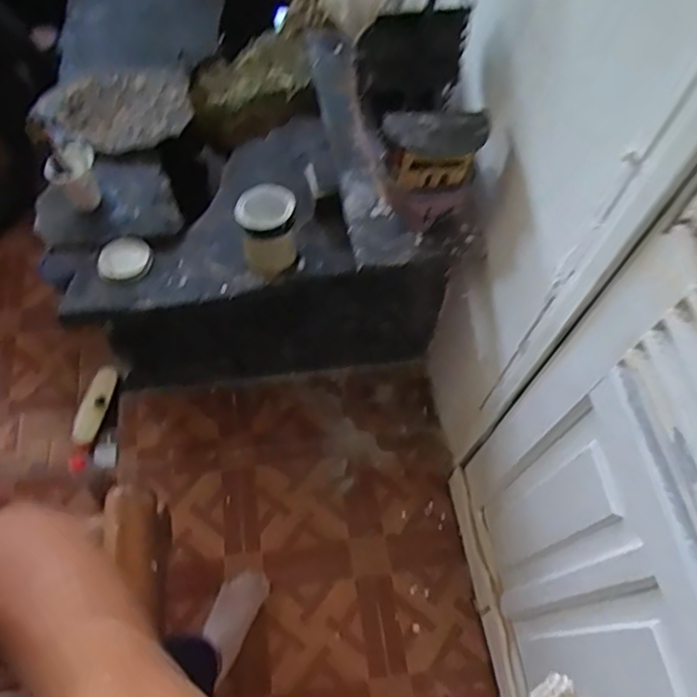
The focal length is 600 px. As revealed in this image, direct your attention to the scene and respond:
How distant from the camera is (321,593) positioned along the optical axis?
140.7cm

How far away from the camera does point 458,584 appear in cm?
139.1

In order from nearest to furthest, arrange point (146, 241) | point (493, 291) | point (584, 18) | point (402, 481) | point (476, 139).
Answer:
1. point (584, 18)
2. point (476, 139)
3. point (493, 291)
4. point (146, 241)
5. point (402, 481)

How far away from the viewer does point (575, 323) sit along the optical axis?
2.759 ft

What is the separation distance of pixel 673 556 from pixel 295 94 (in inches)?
49.37

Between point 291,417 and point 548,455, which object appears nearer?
point 548,455

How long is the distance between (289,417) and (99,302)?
60.1cm

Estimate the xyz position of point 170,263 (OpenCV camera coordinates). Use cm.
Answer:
(-36.8, -17.6, 122.2)

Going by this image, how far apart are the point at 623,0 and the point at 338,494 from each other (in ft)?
3.84

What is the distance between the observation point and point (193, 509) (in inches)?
58.35

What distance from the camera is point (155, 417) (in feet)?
5.20

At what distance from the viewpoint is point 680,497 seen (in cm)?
65.5

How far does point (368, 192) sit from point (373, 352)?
581mm

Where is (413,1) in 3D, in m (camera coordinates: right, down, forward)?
(0.099, -0.532, 0.911)

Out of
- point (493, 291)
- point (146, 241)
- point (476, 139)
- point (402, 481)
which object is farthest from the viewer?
point (402, 481)

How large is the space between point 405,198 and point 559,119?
10.98 inches

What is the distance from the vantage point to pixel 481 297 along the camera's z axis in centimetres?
119.4

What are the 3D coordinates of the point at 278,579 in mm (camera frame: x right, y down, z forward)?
(-168, 551, 1428)

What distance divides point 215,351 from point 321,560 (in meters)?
0.57

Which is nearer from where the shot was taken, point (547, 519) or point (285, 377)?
point (547, 519)

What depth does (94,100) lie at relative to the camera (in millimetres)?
1372

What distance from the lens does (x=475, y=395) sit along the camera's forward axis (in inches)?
51.77

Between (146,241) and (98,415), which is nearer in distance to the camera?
(146,241)
